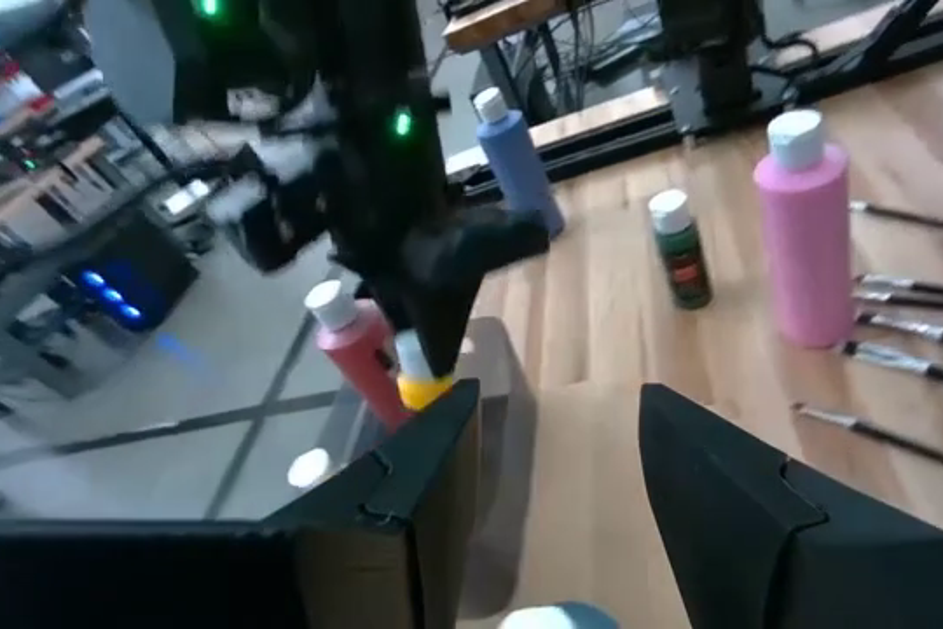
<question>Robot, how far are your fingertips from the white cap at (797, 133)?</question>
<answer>27.2 cm.</answer>
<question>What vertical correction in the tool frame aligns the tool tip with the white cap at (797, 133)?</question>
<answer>Up: 4.6 cm.</answer>
